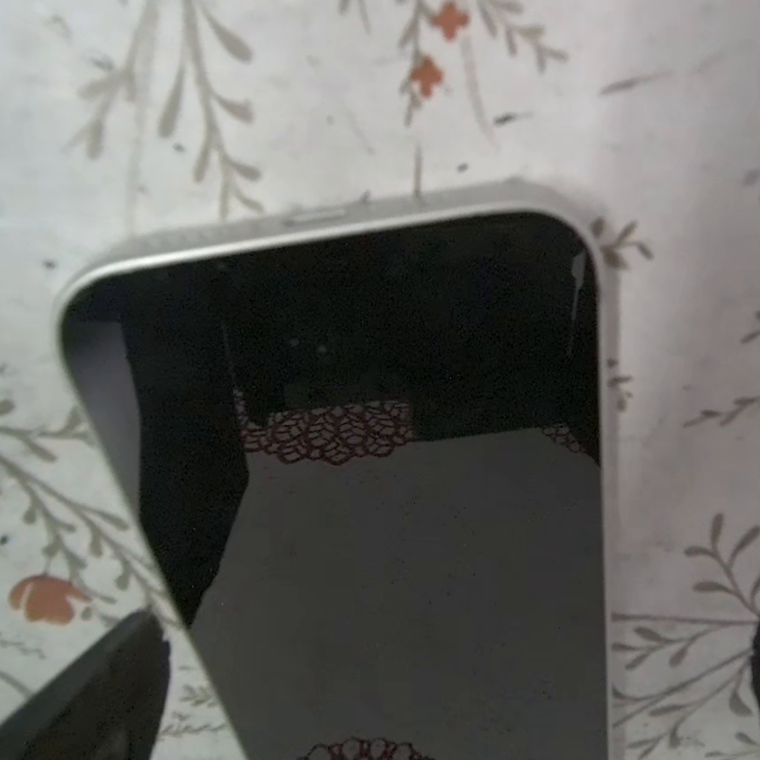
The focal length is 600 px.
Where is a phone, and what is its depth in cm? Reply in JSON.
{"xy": [340, 384], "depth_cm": 8.9}
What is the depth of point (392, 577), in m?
0.107
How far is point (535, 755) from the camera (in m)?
0.132
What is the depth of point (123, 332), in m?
0.083
